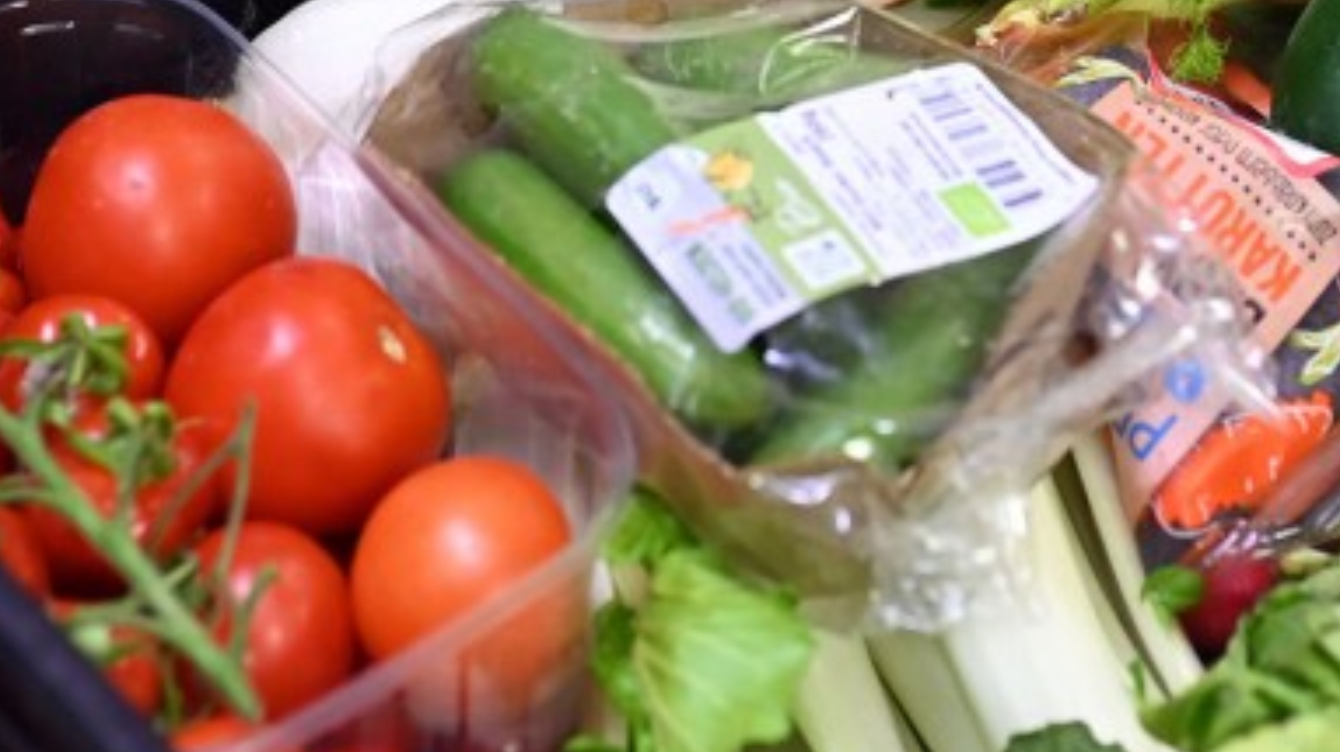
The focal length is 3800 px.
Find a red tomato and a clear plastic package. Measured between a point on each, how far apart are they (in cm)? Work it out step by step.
Red tomato: pixel (316, 389), depth ≈ 77.1 cm
Clear plastic package: pixel (809, 253), depth ≈ 77.8 cm
Offset in the image plane ≈ 10.4 cm
Depth offset = 77.8 - 77.1 = 0.7 cm
Total distance = √(offset in the image plane² + depth offset²) = √(10.4² + 0.7²) = 10.4 cm
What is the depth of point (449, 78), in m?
0.84
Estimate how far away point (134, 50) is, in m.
0.88
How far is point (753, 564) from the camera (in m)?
0.77
